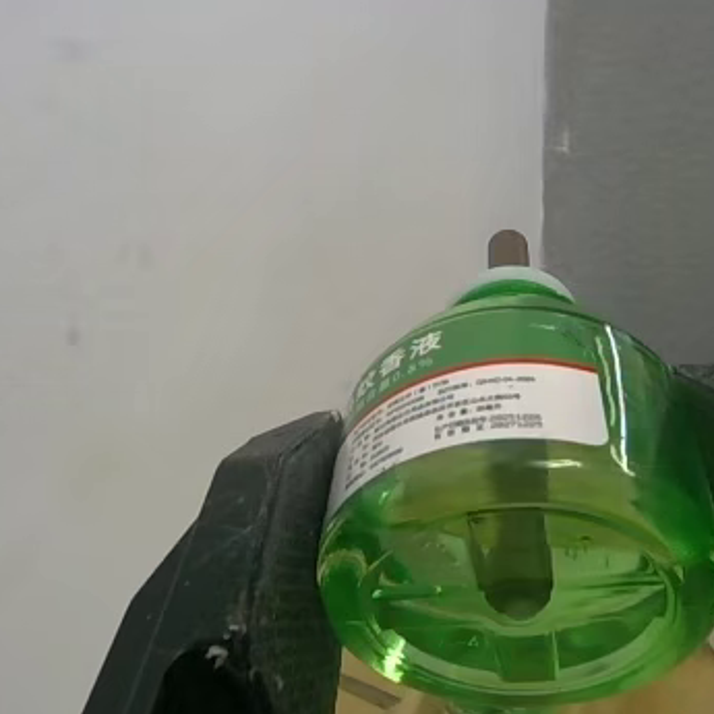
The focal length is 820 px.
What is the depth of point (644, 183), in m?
0.64
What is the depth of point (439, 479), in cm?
8.0
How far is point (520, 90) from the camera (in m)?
0.63
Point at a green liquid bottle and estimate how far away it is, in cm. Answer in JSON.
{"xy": [524, 563], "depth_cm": 8.3}
